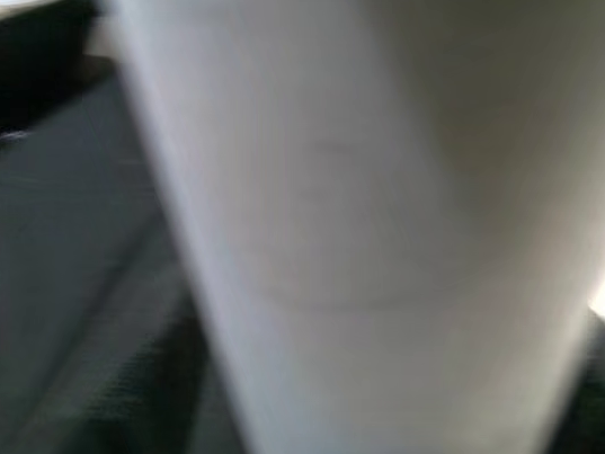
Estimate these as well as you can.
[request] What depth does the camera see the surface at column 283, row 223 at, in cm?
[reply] I'd estimate 5.4 centimeters.
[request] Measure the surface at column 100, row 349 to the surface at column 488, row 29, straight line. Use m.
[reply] I get 0.059 meters.
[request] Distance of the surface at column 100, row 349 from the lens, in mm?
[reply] 60 millimeters.
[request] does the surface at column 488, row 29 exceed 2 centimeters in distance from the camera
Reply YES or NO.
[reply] YES
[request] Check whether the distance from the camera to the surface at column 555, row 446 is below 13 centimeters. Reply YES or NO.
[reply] YES
